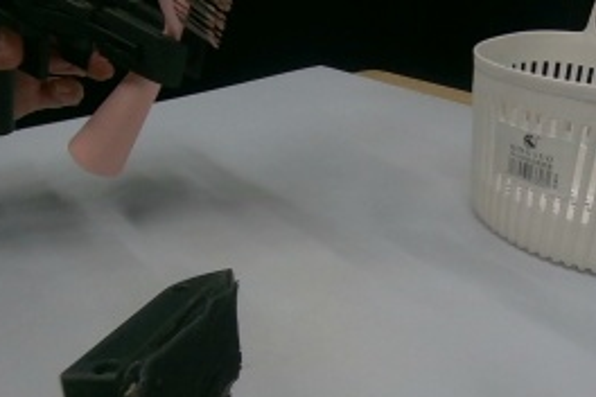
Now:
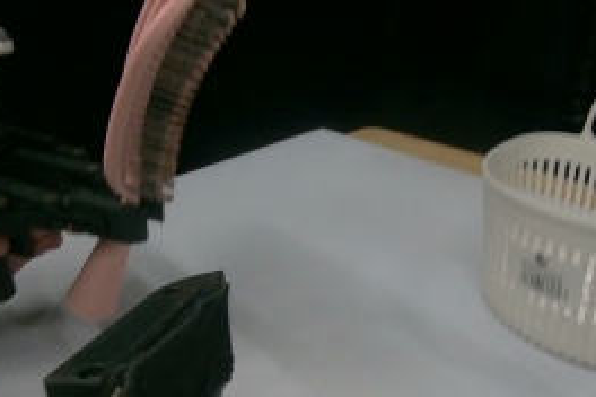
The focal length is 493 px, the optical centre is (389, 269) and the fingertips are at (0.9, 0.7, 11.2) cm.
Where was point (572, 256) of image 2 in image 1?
[563, 130]
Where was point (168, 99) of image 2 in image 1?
out of view
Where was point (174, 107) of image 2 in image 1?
out of view
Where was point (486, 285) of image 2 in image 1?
[474, 195]
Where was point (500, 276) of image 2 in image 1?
[487, 174]
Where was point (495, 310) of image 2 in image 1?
[482, 218]
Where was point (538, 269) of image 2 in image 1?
[526, 153]
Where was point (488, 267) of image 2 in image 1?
[476, 172]
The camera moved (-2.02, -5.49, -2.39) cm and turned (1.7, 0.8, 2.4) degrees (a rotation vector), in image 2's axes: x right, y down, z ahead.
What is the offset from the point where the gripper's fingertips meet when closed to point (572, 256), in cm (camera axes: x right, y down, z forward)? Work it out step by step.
Same point in image 1: (563, 130)
Lens distortion: small
Corrected for the turn = (563, 130) rotated by (-1.7, -0.8, -2.4) degrees = (548, 139)
Shift in y = 139 − 256 = -117 px
Pixels from centre = 139 − 269 = -130 px
Depth = (focal length × move down − pixels from centre × move ahead) ÷ shift = (493 × (-5.49) − (-130) × (-2.39)) ÷ (-117) = (-2706.57 − 310.7) ÷ (-117) = -3017.27 ÷ (-117) = 25.8 cm
Right of the camera = (x − centre x) × depth ÷ focal length = (572 − 389) × 25.8 ÷ 493 = 9.6 cm
Down from the camera = (y − centre y) × depth ÷ focal length = (256 − 269) × 25.8 ÷ 493 = -0.7 cm
From the fingertips = (right, down, depth) − fingertips = (9.6, -0.7, 25.8) − (0.9, 0.7, 11.2) = (8.7, -1.4, 14.6) cm
Between the fingers? no
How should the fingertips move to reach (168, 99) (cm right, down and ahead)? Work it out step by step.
Same point in image 1: out of view, so can't triangulate
Estimated depth ≈ 24.5 cm
Right of the camera = (x − centre x) × depth ÷ focal length = (168 − 389) × 24.5 ÷ 493 = -11.0 cm
Down from the camera = (y − centre y) × depth ÷ focal length = (99 − 269) × 24.5 ÷ 493 = -8.4 cm
From the fingertips = (right, down, depth) − fingertips = (-11.0, -8.4, 24.5) − (0.9, 0.7, 11.2) = (-11.9, -9.1, 13.3) cm
Between the fingers? no
